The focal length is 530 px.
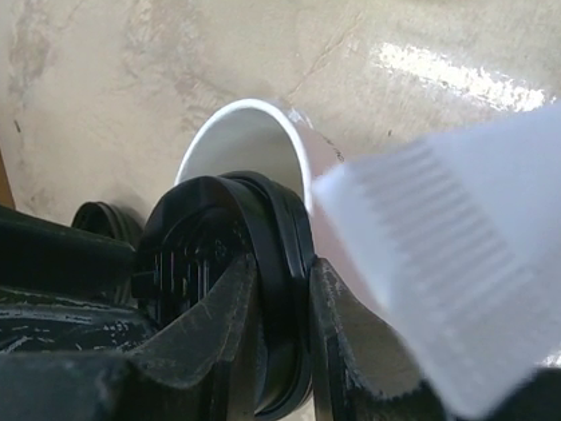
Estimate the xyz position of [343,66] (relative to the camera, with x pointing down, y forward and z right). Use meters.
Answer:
(-0.077, 0.280, 0.034)

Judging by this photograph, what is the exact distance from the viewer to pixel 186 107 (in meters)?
0.36

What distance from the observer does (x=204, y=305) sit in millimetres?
104

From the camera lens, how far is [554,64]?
21.4 centimetres

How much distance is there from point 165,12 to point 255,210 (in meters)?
0.28

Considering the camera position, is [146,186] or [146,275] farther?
[146,186]

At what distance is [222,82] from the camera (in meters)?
0.34

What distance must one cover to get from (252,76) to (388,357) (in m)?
0.27

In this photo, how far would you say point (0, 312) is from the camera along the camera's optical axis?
142 millimetres

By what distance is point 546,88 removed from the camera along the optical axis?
21.6cm

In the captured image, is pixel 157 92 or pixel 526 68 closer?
pixel 526 68

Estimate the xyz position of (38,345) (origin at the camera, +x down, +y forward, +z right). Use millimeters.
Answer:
(38, 149, -68)

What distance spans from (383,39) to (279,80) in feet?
0.23

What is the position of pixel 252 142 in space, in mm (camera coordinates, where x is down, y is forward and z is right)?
(-26, 204, -11)

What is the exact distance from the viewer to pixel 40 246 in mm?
175

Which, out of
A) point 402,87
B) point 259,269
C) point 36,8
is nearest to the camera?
point 259,269

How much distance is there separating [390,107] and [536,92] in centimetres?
6.9

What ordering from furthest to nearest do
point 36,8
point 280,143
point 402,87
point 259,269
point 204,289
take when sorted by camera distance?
point 36,8 > point 402,87 > point 280,143 > point 204,289 > point 259,269

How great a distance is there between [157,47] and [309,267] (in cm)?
29.8

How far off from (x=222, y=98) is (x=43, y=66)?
24.7 cm

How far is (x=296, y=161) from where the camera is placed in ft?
0.66

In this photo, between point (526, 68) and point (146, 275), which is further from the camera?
point (526, 68)

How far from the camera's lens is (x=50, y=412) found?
32 mm
